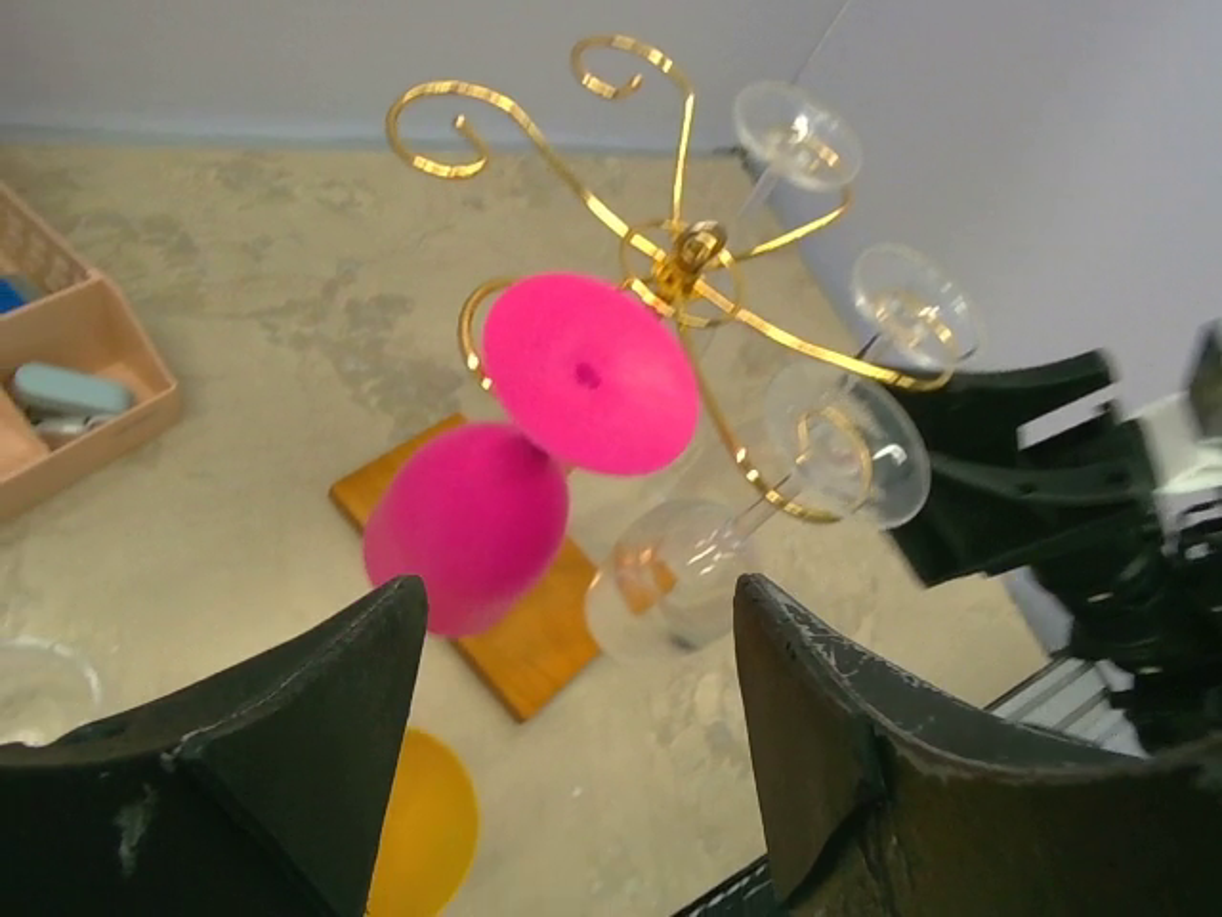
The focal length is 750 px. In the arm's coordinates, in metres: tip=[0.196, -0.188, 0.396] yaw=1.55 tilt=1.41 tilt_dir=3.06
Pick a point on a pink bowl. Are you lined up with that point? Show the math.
Pink bowl: at (472, 516)
Going straight down, the gripper lands at: (361, 819)
Offset right in the picture ≈ -0.002 m
Offset up in the picture ≈ 0.071 m
Picture right, in the arm's axes = (cos(yaw), sin(yaw)) = (cos(1.55), sin(1.55)) = (0.021, 1.000)
Picture up, in the arm's axes = (-sin(yaw), cos(yaw)) = (-1.000, 0.021)
Move = offset right × picture right + offset up × picture up = -0.002 × (0.021, 1.000) + 0.071 × (-1.000, 0.021) = (-0.071, -0.001) m
New position = tip + move = (0.196, -0.188) + (-0.071, -0.001) = (0.125, -0.189) m
Length of the move = √((-0.071)² + (-0.001)²) = 0.071 m
Lined up (within 0.02 m)? 0.071 ≥ 0.02, so no
